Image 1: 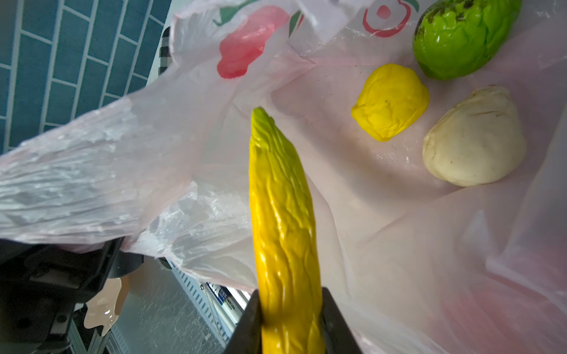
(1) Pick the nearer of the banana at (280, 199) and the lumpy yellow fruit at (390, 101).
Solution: the banana
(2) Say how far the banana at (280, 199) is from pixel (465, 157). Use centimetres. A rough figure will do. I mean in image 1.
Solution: 18 cm
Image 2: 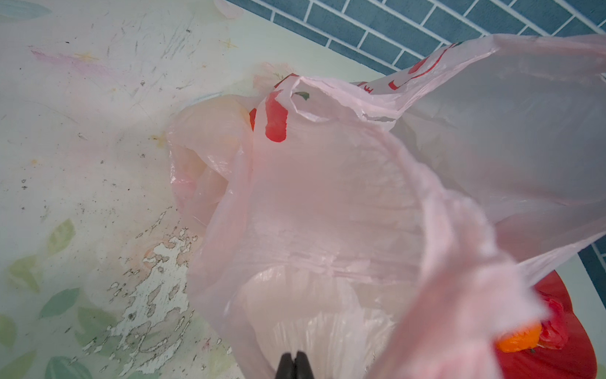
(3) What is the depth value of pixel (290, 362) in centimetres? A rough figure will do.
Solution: 8 cm
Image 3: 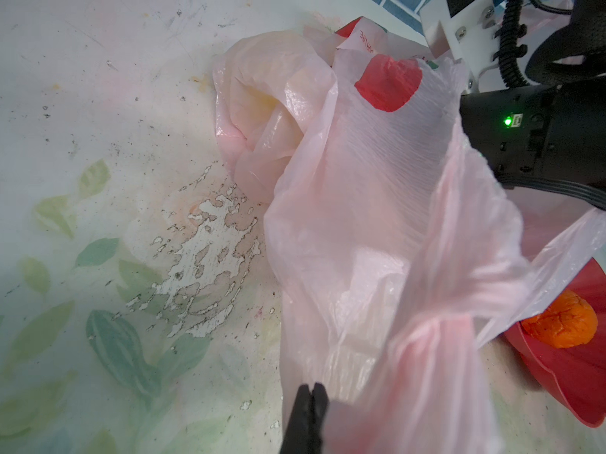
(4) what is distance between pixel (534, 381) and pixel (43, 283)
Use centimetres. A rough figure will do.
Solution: 50 cm
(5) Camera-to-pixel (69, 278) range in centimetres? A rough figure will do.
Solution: 17 cm
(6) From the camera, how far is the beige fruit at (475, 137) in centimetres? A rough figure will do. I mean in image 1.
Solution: 16 cm
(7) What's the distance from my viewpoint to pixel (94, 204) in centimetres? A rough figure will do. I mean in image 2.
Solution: 23 cm
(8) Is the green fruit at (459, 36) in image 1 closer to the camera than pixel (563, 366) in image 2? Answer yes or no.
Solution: yes
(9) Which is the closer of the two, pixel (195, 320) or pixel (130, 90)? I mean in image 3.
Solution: pixel (195, 320)
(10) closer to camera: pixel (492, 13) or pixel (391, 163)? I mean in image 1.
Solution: pixel (492, 13)
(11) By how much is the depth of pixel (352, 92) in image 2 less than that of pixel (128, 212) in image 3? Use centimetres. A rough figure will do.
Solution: 7 cm
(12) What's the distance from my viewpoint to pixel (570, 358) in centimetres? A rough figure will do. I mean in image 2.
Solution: 33 cm
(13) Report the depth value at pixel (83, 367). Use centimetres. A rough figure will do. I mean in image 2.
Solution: 17 cm
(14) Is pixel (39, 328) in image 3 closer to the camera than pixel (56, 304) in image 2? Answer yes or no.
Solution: yes
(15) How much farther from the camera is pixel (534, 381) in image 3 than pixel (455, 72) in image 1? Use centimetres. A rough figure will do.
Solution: 14 cm
